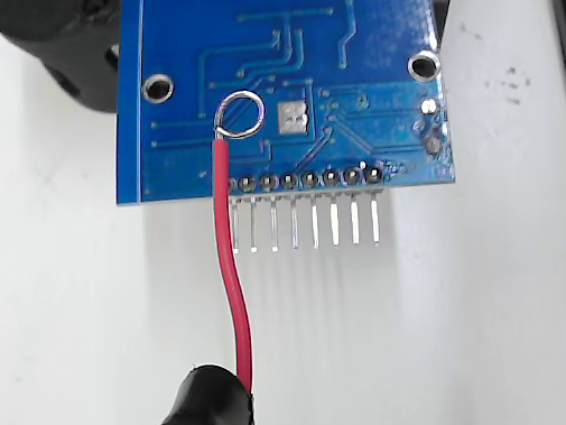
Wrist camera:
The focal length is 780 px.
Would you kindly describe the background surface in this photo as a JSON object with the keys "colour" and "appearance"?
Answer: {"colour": "white", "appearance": "plain and mostly smooth, with a few faint marks"}
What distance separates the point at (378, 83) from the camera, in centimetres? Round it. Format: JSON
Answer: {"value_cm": 20}
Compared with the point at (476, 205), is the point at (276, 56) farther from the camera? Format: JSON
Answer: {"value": false}
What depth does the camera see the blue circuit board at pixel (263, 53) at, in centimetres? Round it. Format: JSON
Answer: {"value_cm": 20}
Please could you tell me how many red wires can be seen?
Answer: One red wire.
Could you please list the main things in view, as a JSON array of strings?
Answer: ["blue circuit board with metal pins", "red wire with a looped bare end", "black object at the bottom edge", "black object at the top left"]
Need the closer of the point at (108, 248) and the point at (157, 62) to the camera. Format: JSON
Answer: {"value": "point at (157, 62)"}
